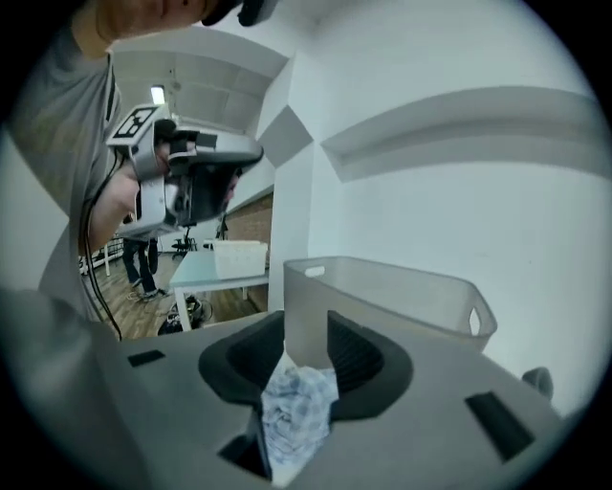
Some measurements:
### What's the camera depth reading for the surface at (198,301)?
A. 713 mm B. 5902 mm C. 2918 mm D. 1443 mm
D.

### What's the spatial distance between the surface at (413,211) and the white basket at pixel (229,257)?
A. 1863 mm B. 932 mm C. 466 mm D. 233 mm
B.

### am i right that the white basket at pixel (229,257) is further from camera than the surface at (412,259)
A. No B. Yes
B.

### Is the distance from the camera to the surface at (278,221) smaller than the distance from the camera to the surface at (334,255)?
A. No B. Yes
A.

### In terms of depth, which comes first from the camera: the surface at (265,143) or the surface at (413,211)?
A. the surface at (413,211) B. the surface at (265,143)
A.

